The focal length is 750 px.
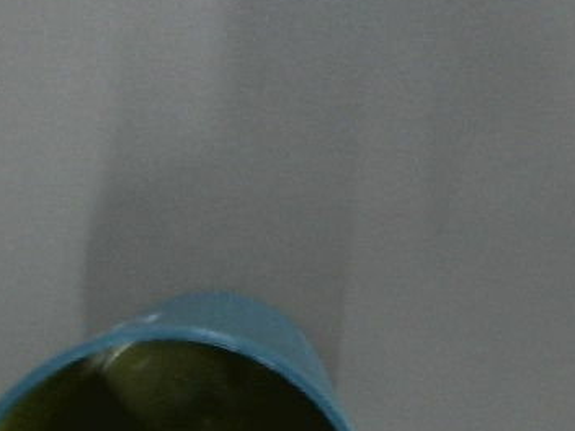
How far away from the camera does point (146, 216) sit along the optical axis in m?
0.243

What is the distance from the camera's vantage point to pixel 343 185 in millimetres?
246

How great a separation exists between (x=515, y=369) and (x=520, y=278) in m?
0.029

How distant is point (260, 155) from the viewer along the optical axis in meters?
0.245

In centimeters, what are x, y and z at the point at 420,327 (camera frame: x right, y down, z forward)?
(4.3, 3.6, 24.7)

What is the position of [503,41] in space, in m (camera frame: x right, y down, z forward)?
(0.072, -0.058, 0.247)

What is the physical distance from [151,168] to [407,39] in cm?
9.4

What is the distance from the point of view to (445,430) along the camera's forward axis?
247mm

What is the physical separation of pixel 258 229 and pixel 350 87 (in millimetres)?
55

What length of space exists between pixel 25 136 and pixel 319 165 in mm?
95

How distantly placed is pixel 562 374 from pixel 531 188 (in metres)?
0.060

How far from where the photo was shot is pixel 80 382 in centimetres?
23.8

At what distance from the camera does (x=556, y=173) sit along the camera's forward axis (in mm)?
248

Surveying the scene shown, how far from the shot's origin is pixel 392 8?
0.246 m

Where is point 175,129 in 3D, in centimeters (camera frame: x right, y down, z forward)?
(-3.6, -2.8, 24.4)

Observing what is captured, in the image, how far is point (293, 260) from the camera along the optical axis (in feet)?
0.804

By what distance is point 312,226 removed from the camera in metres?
0.245

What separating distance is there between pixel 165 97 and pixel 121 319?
0.073m
